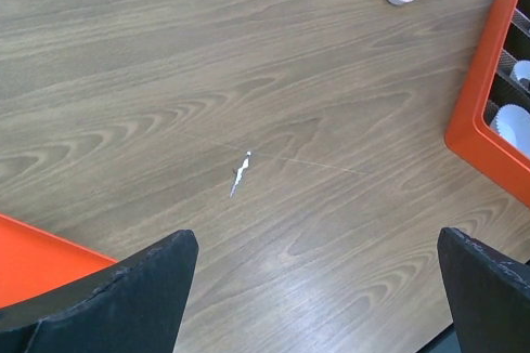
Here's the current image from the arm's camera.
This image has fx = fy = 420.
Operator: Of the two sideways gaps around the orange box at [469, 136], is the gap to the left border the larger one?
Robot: yes
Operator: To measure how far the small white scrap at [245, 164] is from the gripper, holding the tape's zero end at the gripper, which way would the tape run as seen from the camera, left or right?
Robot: left
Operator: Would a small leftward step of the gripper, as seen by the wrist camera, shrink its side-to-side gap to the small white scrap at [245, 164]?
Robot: yes
